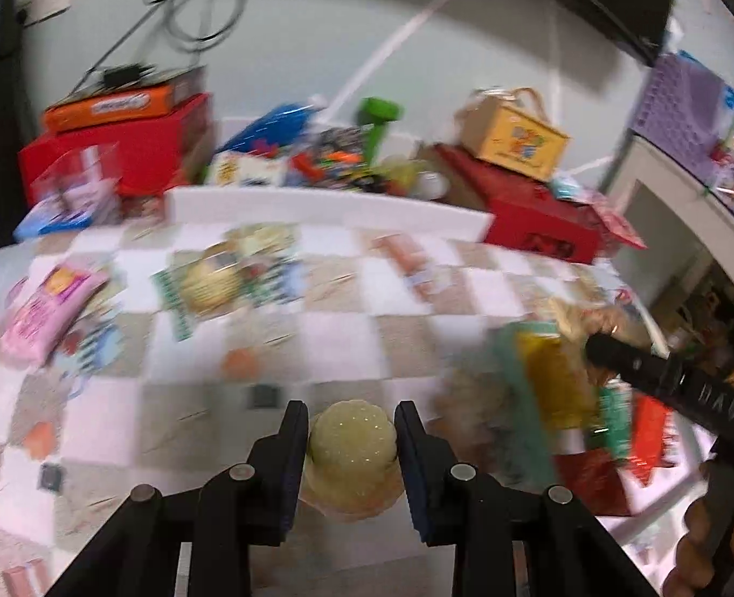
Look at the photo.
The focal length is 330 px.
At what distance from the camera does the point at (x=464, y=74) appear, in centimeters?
The depth is 53.5 centimeters.
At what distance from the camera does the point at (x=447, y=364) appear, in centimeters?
The depth is 27.4 centimeters.
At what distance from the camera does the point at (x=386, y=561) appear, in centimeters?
The depth is 15.1 centimeters.
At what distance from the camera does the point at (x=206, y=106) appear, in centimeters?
The depth is 46.5 centimeters.
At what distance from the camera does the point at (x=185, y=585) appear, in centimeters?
The depth is 11.0 centimeters.
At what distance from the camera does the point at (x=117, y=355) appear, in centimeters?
The depth is 19.7 centimeters.
